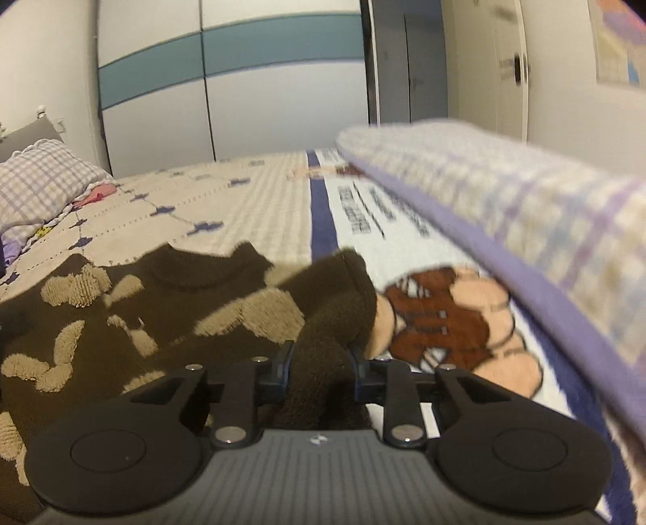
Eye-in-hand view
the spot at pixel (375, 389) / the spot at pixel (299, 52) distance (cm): 167.1
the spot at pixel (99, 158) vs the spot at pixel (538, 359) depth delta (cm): 127.7
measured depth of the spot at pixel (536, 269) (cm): 21.3
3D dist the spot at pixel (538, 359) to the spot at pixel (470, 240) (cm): 16.7
